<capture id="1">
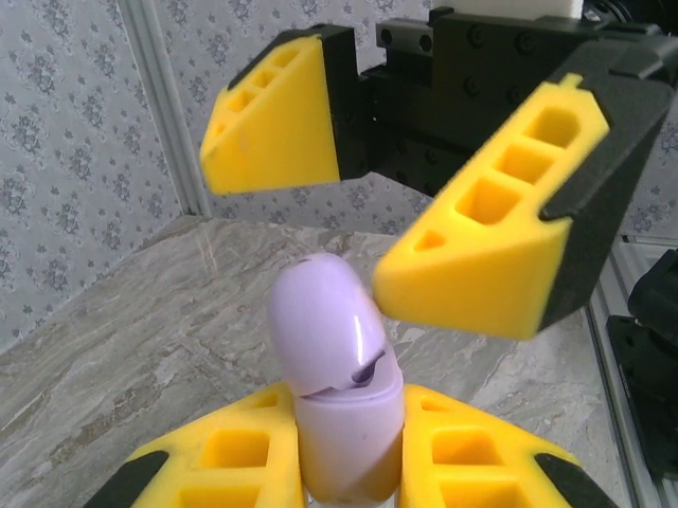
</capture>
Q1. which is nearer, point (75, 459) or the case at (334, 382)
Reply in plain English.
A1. The case at (334, 382) is closer to the camera.

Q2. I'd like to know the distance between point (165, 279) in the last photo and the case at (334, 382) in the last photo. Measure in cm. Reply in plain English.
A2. Straight line: 64.3 cm.

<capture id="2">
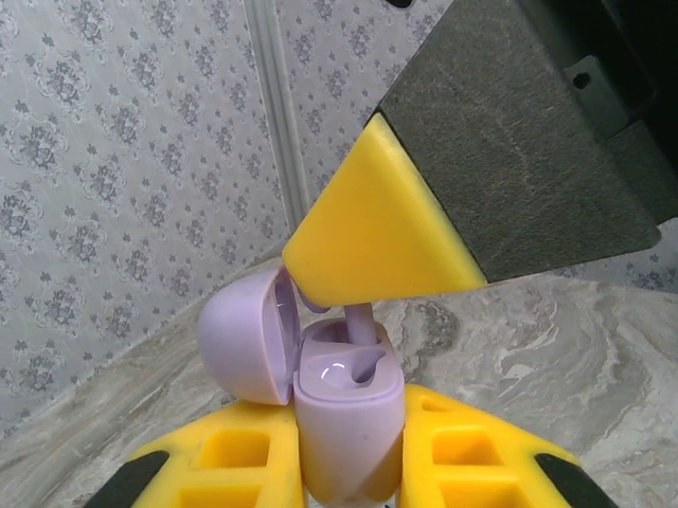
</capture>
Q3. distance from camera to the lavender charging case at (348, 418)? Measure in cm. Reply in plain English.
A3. I'd estimate 6.6 cm.

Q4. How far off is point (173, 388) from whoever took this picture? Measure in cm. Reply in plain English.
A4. It's 52.1 cm away.

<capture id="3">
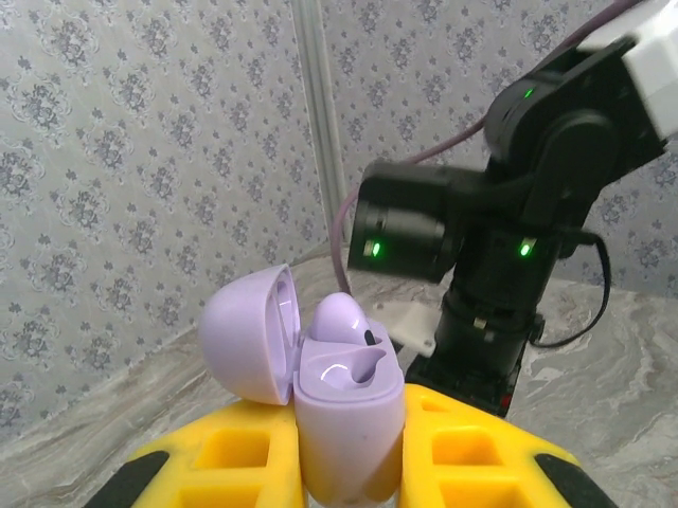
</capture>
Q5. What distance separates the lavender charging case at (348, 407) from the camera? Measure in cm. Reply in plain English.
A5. It's roughly 6.6 cm from the lens.

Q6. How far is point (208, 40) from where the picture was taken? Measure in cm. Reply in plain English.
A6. It's 65.3 cm away.

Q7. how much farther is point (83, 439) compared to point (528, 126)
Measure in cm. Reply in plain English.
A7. Just about 28.3 cm.

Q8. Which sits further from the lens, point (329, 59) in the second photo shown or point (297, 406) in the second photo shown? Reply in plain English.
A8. Point (329, 59) in the second photo shown.

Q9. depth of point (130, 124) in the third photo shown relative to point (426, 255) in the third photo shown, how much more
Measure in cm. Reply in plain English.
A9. 33.5 cm more distance.

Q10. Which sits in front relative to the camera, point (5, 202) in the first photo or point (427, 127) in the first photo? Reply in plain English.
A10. It's point (427, 127) in the first photo.

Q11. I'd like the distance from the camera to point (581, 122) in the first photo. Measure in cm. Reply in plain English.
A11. Looks like 8.6 cm.

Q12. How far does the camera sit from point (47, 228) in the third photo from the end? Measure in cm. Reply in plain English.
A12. That's 60.0 cm.

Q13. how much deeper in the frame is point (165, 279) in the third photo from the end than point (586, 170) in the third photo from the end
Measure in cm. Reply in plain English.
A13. It's 56.8 cm deeper.

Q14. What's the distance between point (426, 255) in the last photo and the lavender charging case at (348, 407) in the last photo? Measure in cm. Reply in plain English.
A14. Roughly 18.4 cm.

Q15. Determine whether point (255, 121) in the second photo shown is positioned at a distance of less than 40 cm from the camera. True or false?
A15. false

